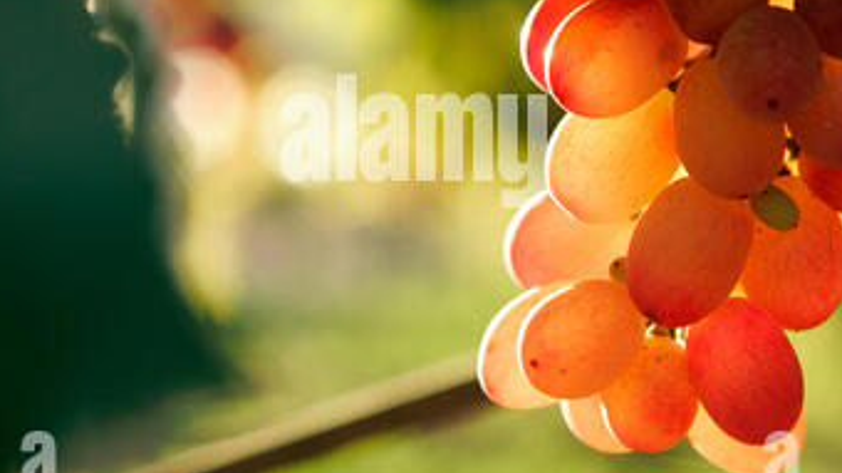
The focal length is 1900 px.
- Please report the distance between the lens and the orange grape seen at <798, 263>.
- 0.297 m
